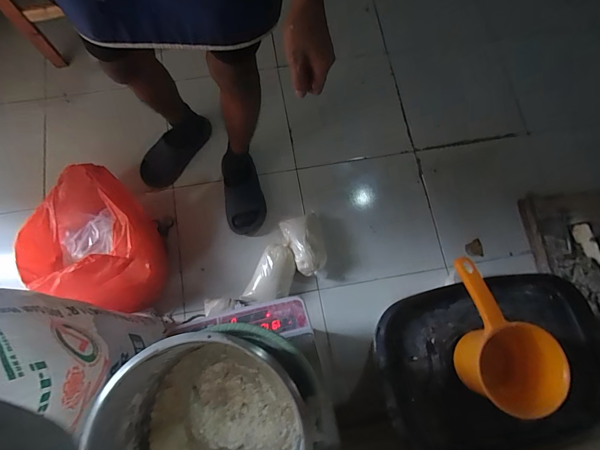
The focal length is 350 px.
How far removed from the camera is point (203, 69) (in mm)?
1289

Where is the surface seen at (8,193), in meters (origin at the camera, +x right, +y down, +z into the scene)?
(-1.101, -0.117, 1.349)

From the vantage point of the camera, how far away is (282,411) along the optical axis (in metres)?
0.539

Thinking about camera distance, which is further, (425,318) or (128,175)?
(128,175)

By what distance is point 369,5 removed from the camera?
1301 mm

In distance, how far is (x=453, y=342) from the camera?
0.649m

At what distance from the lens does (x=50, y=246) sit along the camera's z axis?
945 millimetres

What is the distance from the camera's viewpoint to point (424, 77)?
1.895m

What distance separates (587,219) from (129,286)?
1.270 metres

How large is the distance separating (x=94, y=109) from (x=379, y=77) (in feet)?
3.279

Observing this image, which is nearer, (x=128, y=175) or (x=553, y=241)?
(x=553, y=241)

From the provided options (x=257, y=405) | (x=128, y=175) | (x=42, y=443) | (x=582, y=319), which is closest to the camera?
(x=42, y=443)

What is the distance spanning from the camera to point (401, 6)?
1.910 metres

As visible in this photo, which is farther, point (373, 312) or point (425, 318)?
point (373, 312)

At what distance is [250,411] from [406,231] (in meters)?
0.775

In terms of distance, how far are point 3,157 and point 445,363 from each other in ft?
5.437

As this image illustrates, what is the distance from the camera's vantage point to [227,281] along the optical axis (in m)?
1.026

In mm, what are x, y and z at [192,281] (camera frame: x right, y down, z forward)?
(-314, 166, 1025)

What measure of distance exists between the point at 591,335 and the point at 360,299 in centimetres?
55.3

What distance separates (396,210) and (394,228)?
0.203 feet

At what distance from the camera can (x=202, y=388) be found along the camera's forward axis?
0.530 m

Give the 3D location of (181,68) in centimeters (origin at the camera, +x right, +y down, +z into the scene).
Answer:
(-41.2, -54.3, 125.4)

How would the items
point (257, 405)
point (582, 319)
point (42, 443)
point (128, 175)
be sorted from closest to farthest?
1. point (42, 443)
2. point (257, 405)
3. point (582, 319)
4. point (128, 175)
